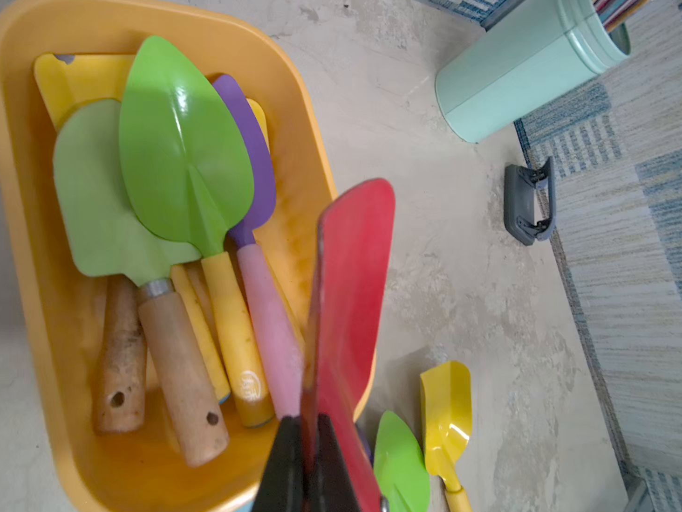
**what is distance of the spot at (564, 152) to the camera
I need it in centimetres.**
approx. 54.8 cm

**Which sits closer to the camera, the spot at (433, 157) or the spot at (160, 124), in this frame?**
the spot at (160, 124)

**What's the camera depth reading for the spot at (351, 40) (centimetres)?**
approx. 34.9 cm

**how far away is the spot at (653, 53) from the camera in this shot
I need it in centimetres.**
approx. 45.9 cm

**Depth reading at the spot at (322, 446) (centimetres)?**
approx. 7.7 cm

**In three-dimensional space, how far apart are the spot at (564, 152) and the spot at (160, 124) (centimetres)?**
approx. 60.5 cm

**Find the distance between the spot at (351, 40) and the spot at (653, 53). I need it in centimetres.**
approx. 41.4 cm

